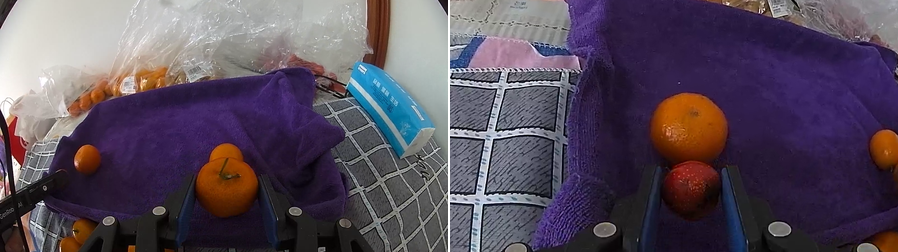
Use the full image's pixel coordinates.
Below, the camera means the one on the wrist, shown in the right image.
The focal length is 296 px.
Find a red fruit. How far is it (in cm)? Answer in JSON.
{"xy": [692, 190], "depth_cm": 11.1}
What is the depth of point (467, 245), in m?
0.091
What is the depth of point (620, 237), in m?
0.075
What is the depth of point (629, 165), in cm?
14.4
